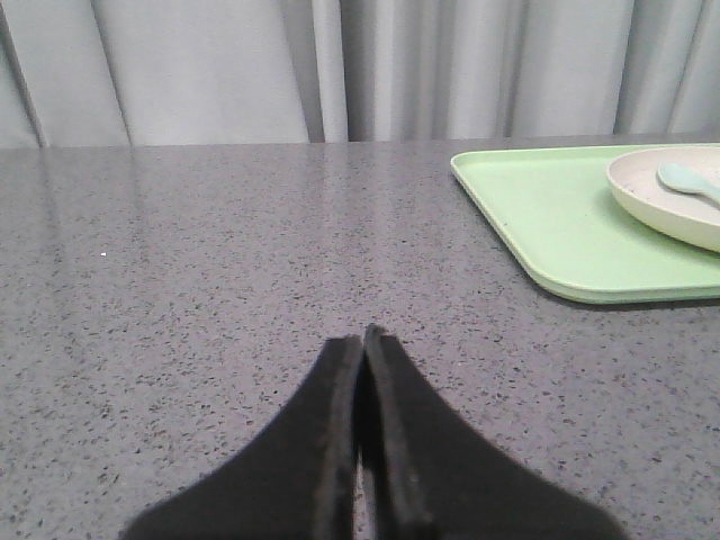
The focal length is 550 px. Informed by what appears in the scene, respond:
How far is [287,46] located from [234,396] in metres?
0.432

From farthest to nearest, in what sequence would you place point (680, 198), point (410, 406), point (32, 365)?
1. point (680, 198)
2. point (32, 365)
3. point (410, 406)

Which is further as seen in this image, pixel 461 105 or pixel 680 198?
pixel 461 105

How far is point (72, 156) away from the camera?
0.577 meters

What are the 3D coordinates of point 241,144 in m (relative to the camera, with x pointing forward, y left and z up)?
(0.617, 0.134, 0.112)

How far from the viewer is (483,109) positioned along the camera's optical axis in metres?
0.614

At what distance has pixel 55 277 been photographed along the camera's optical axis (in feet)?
1.112

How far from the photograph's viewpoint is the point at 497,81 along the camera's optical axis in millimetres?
608

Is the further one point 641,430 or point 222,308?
point 222,308

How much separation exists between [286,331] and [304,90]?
15.09 inches

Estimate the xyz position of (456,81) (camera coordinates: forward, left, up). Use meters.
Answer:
(0.604, -0.104, 0.179)

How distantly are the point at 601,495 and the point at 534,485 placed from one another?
0.148 meters

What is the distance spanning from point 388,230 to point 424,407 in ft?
1.025

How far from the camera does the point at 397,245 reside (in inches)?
14.67

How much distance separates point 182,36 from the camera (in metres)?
0.559

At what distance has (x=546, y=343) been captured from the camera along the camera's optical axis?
268 millimetres

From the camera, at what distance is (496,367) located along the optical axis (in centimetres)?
25.2

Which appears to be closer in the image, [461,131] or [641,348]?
[641,348]

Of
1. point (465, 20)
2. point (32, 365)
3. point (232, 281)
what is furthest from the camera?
point (465, 20)

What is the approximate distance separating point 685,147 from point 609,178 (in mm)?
121

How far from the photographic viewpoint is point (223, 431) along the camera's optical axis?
21.7 centimetres

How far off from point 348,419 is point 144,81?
0.577m

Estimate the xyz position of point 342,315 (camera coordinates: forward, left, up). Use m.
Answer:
(0.293, 0.010, -0.038)
